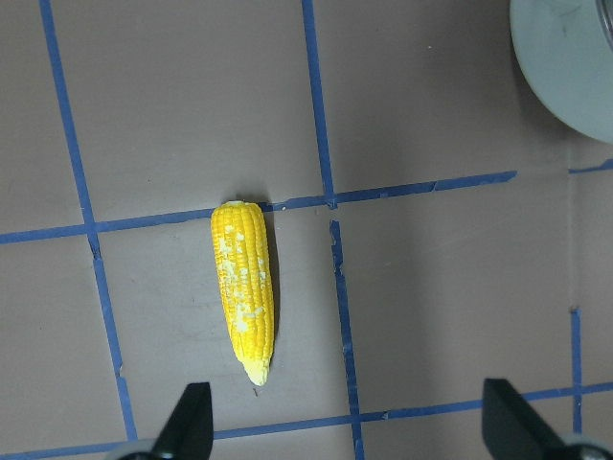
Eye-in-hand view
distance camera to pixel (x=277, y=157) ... 43.5 cm.
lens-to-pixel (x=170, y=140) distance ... 43.0 cm.
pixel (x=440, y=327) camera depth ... 46.5 cm.
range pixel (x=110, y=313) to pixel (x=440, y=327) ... 34.2 cm.
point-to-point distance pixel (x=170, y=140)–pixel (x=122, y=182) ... 6.4 cm.
